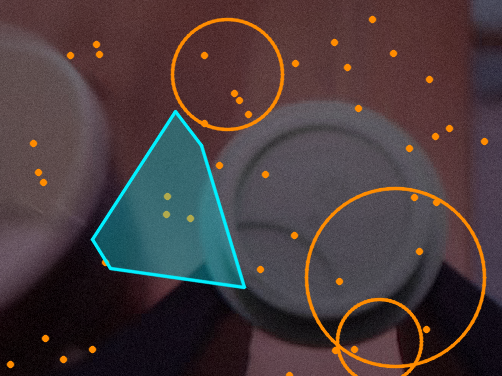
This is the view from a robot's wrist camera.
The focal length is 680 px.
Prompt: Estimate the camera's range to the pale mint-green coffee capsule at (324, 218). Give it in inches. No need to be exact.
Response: 4

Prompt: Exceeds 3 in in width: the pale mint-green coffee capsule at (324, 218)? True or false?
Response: false

